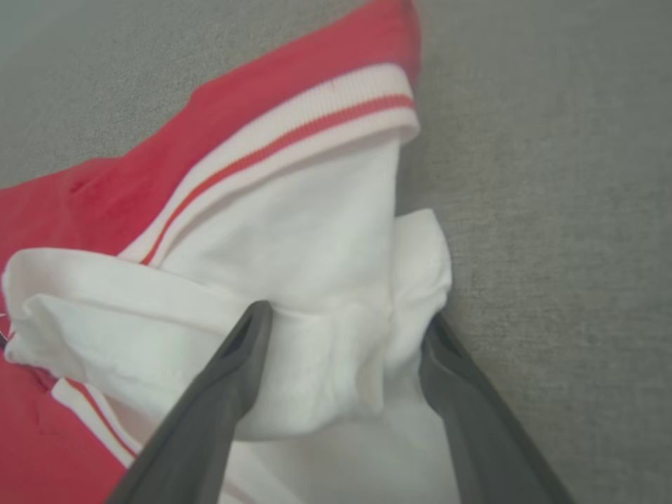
1. Determine the additional camera distance of the point at (438, 68) over the point at (457, 423).
The additional distance from the camera to the point at (438, 68), beyond the point at (457, 423), is 4.1 centimeters.
2. How far into the scene is the point at (544, 75), counting from the camera?
The point at (544, 75) lies at roughly 9.3 centimeters from the camera.
3. Depth ordering question: the point at (30, 427) in front of the point at (79, 41) relative to the camera?
Yes.
